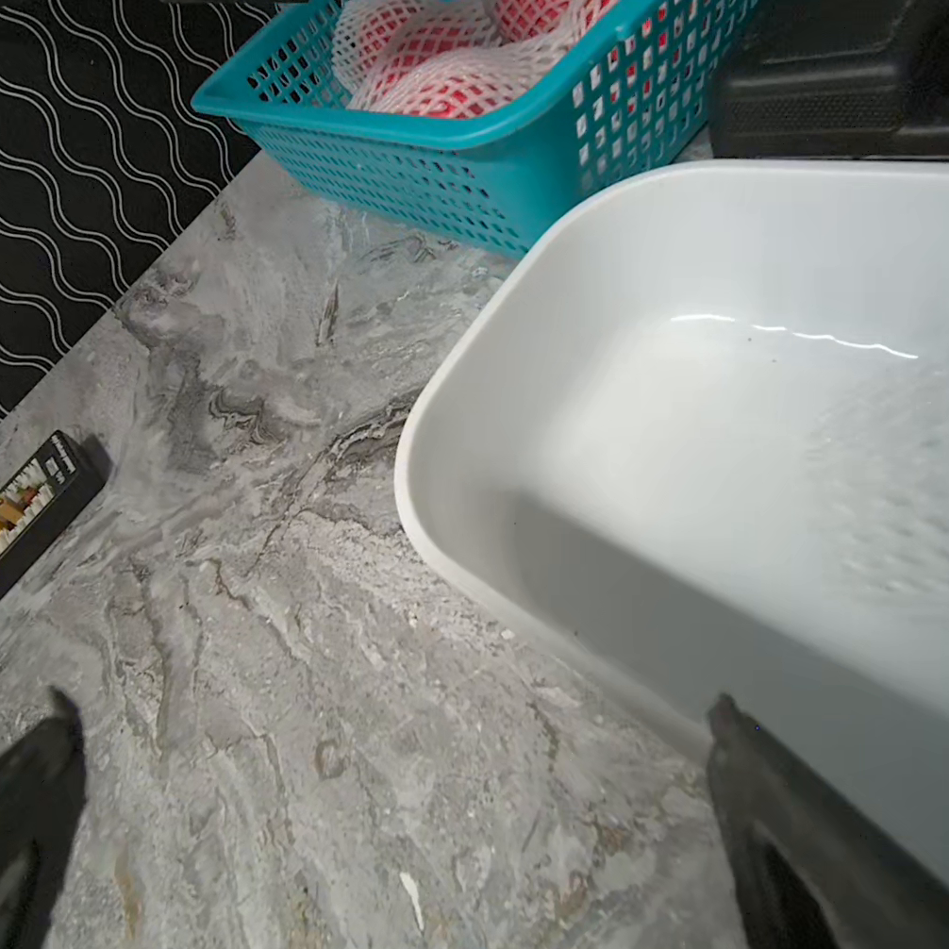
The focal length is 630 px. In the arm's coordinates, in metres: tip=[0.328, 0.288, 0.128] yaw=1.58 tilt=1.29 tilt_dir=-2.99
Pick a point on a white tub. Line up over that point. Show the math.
White tub: at (601, 233)
Going straight down, the gripper lands at: (598, 902)
Offset right in the picture ≈ 0.055 m
Offset up in the picture ≈ 0.181 m
Picture right, in the arm's axes = (cos(yaw), sin(yaw)) = (cos(1.58), sin(1.58)) = (-0.009, 1.000)
Picture up, in the arm's axes = (-sin(yaw), cos(yaw)) = (-1.000, -0.009)
Move = offset right · picture right + offset up · picture up = 0.055 · (-0.009, 1.000) + 0.181 · (-1.000, -0.009) = (-0.181, 0.053) m
Target = tip + move = (0.328, 0.288) + (-0.181, 0.053) = (0.147, 0.341) m
Length of the move = √((-0.181)² + 0.053²) = 0.189 m
Lined up already (within 0.02 m)? 0.189 ≥ 0.02, so no
